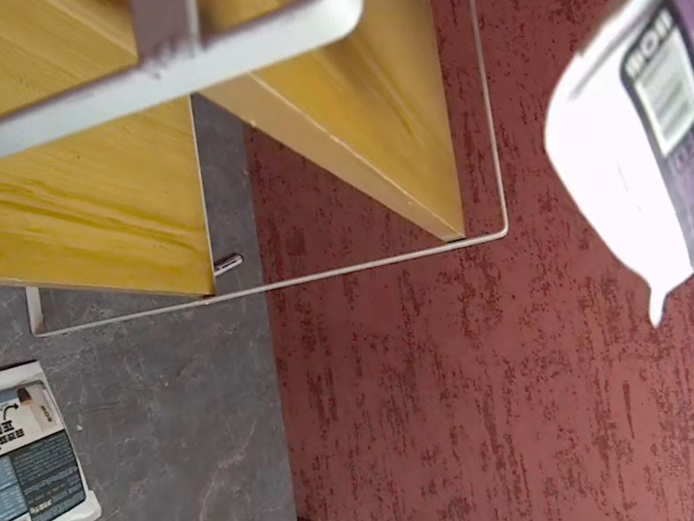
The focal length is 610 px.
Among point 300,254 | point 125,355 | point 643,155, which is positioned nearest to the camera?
point 643,155

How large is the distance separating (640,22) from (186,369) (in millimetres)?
595

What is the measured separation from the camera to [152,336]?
0.599 meters

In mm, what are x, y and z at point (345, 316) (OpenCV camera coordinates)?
(-6, 80, 882)

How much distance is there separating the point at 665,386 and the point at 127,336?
622 mm

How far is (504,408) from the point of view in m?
0.801

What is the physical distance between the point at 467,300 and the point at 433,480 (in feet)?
0.777

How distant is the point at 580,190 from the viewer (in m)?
0.122

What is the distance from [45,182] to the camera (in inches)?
11.43

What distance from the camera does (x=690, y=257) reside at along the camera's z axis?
0.472 feet

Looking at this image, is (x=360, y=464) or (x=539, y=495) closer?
(x=539, y=495)

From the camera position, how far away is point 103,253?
12.59 inches

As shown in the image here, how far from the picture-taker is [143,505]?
53.1cm

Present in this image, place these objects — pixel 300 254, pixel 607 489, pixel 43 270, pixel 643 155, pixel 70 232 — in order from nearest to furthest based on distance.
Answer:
1. pixel 643 155
2. pixel 43 270
3. pixel 70 232
4. pixel 607 489
5. pixel 300 254

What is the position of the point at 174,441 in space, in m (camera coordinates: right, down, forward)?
(-0.177, 0.175, 0.594)

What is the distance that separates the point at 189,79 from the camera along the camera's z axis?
0.104 metres

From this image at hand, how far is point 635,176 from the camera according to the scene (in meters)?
0.124

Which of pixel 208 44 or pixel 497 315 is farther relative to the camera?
pixel 497 315

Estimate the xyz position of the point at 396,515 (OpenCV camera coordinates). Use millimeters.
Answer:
(68, 340, 832)

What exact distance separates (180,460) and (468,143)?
533 mm

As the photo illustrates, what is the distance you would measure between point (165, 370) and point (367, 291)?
1.144 feet

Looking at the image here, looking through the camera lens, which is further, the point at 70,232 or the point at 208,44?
the point at 70,232

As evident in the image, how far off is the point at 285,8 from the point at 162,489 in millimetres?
556
